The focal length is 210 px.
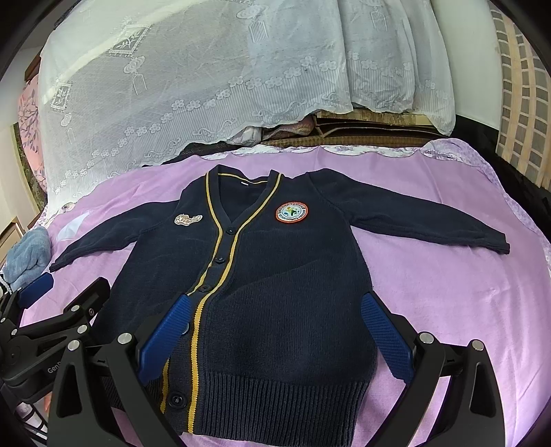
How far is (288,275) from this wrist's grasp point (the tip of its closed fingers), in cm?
8.6

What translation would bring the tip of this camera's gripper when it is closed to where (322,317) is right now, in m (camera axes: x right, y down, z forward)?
(0.039, 0.040, 0.048)

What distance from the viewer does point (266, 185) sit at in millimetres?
411

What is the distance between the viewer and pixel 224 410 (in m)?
0.116

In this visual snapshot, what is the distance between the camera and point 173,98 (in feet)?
1.809

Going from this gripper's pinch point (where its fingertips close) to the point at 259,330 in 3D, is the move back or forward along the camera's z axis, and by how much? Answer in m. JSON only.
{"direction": "forward", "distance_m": 0.041}

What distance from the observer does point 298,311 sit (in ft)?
0.606

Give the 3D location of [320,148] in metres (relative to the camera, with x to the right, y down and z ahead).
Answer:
(0.096, -0.192, 0.449)

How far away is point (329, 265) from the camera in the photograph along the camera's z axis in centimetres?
22.1

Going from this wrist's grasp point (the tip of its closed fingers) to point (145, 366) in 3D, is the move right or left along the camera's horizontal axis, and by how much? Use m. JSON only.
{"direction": "left", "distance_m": 0.052}

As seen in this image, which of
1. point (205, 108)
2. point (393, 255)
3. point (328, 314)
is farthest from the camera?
point (205, 108)

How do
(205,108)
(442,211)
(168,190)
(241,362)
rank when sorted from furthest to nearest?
(205,108) > (168,190) > (442,211) > (241,362)

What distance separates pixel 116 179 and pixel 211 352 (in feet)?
2.439

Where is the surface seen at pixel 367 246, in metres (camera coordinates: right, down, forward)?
(0.116, 0.018, 0.258)

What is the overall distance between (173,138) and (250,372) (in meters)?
0.760

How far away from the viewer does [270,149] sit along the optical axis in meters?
0.549

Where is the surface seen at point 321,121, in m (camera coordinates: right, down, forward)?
(0.138, -0.349, 0.593)

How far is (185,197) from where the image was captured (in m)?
0.389

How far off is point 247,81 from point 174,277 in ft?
1.929

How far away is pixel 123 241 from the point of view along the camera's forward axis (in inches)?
12.56

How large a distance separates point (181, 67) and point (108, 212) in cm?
51.1

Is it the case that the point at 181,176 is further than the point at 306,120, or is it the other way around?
the point at 306,120

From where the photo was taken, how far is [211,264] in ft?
0.805

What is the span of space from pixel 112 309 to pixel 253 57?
0.690 m

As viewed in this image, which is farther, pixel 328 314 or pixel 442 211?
pixel 442 211

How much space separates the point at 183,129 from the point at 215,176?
0.404m

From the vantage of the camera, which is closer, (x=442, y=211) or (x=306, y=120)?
(x=442, y=211)
